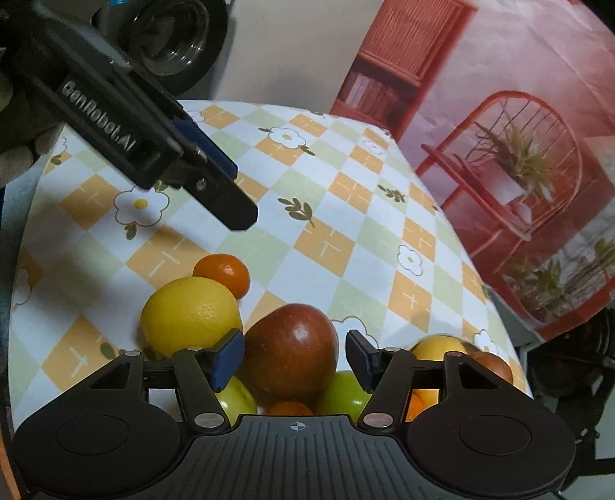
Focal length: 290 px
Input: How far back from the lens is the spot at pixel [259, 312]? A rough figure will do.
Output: 0.22 metres
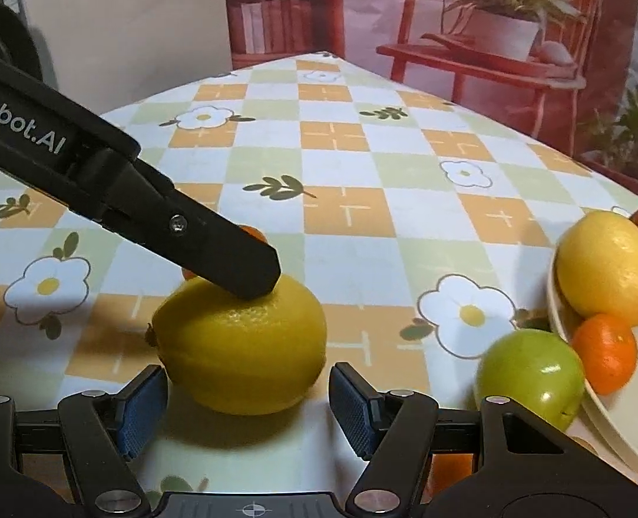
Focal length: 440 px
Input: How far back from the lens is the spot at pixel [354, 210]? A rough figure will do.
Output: 0.28 metres
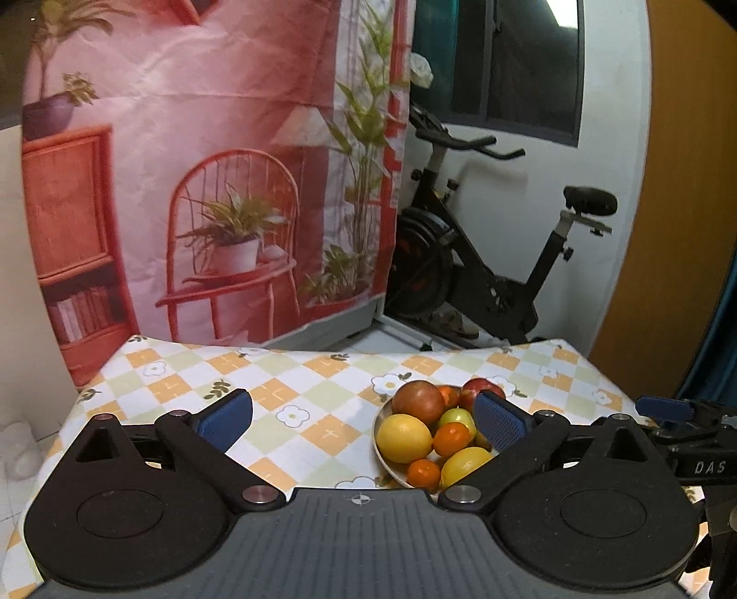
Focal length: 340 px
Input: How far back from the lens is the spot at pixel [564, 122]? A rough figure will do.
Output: 1.16 metres
